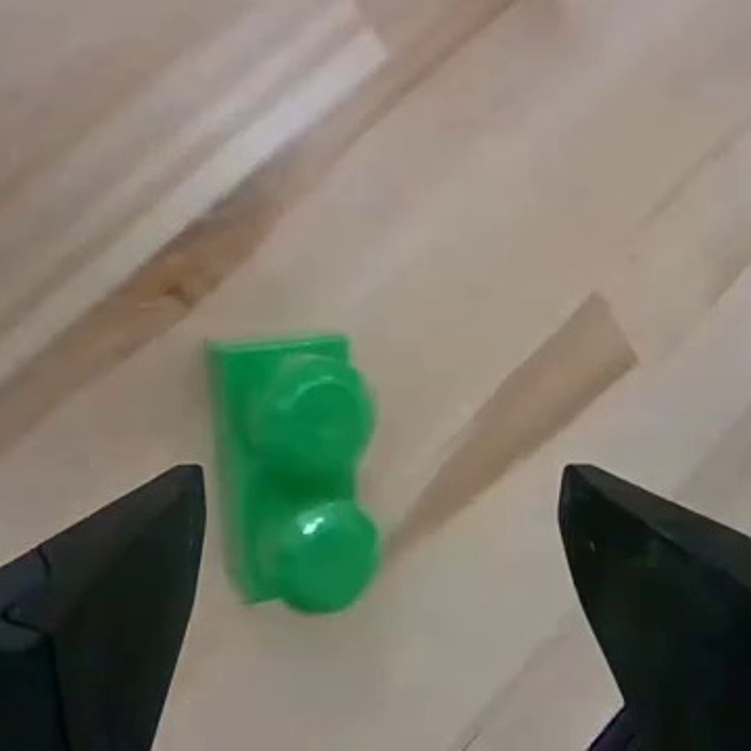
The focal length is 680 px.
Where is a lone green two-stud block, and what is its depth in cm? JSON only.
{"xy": [293, 474], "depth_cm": 15.6}
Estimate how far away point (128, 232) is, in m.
0.162
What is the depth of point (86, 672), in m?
0.065
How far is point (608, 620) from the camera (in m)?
0.091
